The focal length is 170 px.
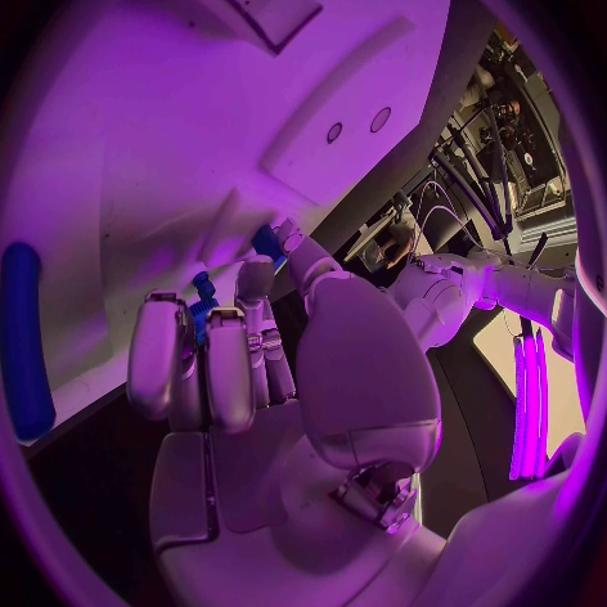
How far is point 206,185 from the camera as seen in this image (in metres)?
0.068

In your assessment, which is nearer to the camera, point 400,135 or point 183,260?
point 183,260

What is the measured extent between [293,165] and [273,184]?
1.8 centimetres

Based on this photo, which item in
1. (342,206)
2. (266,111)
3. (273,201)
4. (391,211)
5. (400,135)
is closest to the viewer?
(266,111)

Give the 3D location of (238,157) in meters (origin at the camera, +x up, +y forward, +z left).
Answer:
(0.057, 0.070, 0.031)

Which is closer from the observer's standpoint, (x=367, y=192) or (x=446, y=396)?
(x=367, y=192)

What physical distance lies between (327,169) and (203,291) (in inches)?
4.86

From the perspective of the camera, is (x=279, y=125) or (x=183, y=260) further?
(x=183, y=260)

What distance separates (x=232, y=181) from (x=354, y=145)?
0.327ft

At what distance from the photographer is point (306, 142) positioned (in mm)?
82

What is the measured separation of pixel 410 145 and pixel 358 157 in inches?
7.71

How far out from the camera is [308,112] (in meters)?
0.068

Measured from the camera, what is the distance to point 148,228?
5.8 centimetres

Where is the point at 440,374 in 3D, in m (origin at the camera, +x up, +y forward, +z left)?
(-0.728, 1.757, -1.749)

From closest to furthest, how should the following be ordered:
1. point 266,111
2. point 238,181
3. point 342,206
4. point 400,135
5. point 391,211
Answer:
point 266,111 < point 238,181 < point 400,135 < point 342,206 < point 391,211

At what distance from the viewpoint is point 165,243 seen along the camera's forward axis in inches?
2.89

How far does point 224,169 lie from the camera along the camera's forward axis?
2.73 inches

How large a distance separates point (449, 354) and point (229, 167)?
106.86 inches

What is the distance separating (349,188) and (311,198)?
0.253 feet

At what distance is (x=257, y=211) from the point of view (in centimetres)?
11.1

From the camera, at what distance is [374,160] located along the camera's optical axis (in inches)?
6.46

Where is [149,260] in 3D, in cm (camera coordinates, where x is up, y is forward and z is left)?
(1.9, 7.1, 8.3)

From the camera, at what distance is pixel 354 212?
0.330 metres
